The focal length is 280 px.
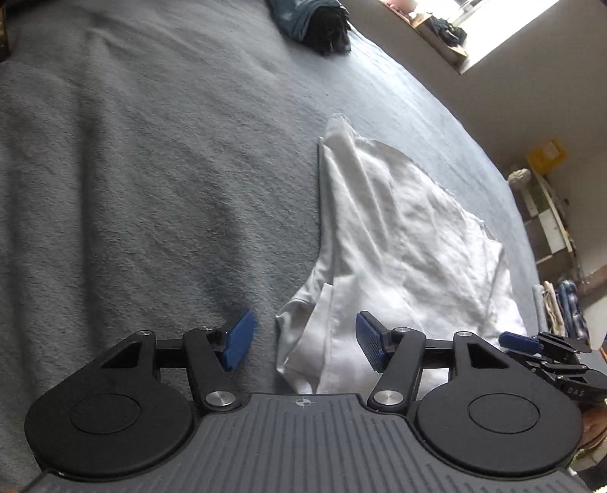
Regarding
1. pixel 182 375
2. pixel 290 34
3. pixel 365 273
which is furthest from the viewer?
pixel 290 34

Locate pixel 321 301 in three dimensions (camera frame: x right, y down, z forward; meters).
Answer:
(0.010, 0.035, 0.189)

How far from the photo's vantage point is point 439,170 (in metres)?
0.503

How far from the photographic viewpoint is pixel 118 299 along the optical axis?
13.4 cm

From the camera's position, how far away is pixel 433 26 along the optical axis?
115.8cm

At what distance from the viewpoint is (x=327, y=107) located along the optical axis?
34.5 centimetres

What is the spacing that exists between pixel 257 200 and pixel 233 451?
19.1 cm

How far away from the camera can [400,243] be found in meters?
0.292

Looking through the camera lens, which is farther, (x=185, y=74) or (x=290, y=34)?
(x=290, y=34)

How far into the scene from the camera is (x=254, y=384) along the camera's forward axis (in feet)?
0.522

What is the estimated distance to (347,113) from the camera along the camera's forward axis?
1.213 feet

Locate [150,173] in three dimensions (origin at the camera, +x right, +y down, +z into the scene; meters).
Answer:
(-0.111, -0.054, 0.174)

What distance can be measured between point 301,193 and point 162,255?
0.134 metres

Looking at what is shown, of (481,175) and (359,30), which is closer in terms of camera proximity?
(481,175)

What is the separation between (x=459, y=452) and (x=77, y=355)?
16.8cm

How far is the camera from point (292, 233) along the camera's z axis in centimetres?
22.6

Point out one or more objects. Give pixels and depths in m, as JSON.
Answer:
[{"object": "grey bed", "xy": [151, 171], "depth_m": 0.176}]

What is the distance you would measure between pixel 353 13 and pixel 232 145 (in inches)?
59.86
